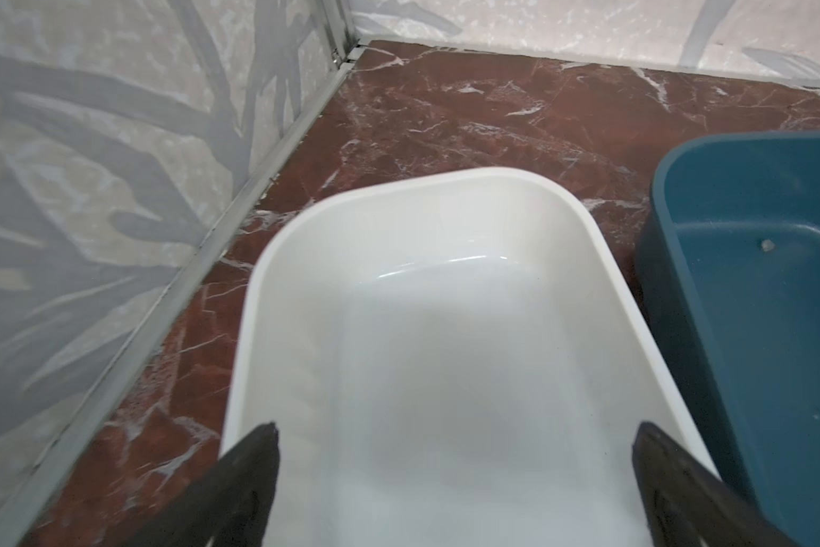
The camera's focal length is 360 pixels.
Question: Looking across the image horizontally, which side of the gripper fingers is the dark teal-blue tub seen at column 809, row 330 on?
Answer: right

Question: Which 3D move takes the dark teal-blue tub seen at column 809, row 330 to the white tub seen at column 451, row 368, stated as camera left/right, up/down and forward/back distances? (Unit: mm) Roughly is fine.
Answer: left 199, down 20, forward 1

